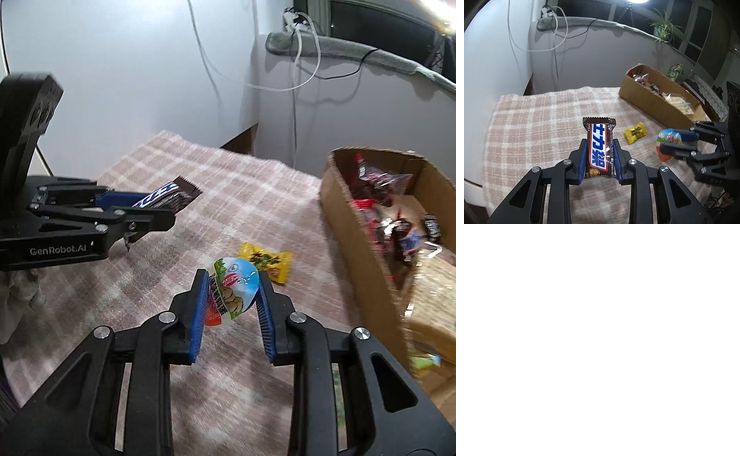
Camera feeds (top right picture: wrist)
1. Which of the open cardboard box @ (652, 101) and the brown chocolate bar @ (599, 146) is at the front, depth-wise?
The brown chocolate bar.
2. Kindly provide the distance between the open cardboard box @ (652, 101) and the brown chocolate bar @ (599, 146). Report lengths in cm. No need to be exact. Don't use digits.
Seventeen centimetres.
